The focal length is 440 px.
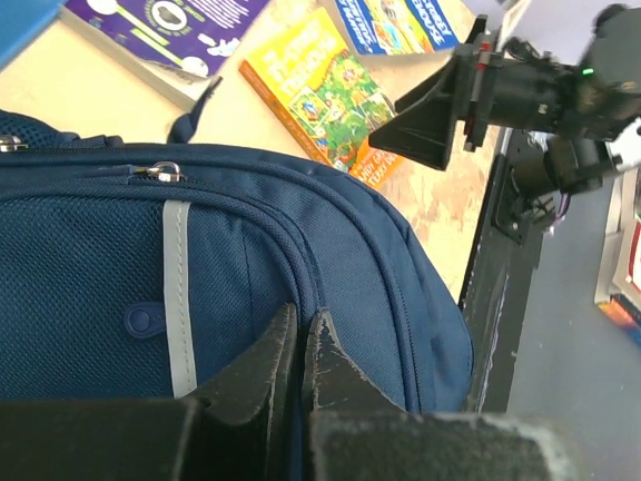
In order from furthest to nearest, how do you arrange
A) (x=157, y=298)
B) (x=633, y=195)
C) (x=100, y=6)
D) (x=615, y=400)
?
(x=633, y=195)
(x=615, y=400)
(x=100, y=6)
(x=157, y=298)

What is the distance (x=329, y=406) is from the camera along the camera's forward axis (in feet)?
0.24

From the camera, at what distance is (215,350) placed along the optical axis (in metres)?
0.15

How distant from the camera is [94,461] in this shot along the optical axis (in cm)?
3.2

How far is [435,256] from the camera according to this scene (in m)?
0.56

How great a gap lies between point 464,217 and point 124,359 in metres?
0.53

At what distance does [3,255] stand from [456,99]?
1.025 feet

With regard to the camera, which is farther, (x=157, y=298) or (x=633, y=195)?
(x=633, y=195)

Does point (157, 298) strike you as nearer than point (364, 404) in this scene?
No

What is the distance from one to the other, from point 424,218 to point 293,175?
1.350 feet

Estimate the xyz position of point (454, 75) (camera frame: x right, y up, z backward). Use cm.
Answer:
(10.4, 12.8, -33.5)

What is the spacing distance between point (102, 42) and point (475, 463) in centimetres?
45.2

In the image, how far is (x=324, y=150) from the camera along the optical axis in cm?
47.2

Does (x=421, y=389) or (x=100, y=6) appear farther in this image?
(x=100, y=6)

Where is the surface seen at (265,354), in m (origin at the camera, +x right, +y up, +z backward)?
(-0.013, -0.027, -0.102)

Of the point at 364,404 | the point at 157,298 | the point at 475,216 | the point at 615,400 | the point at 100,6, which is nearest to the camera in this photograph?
the point at 364,404

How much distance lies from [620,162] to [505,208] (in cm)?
15.6

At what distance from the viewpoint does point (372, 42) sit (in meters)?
0.54

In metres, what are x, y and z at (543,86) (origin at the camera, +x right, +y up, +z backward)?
(0.182, 0.126, -0.350)

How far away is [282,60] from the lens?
0.47 meters

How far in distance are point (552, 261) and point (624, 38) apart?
0.46m

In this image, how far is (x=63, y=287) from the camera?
15.3 cm

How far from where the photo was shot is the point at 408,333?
0.18 meters
